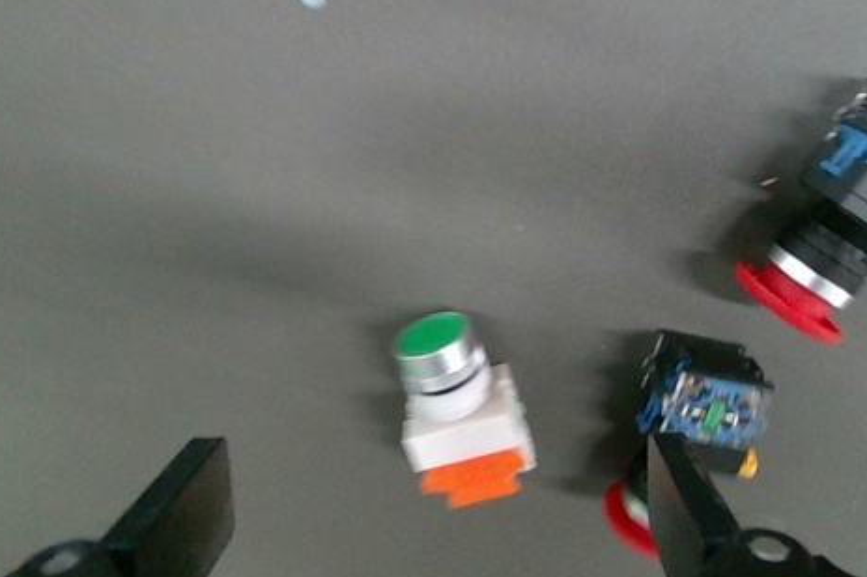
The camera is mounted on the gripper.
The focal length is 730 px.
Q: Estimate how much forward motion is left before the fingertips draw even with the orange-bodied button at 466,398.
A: 7.2cm forward.
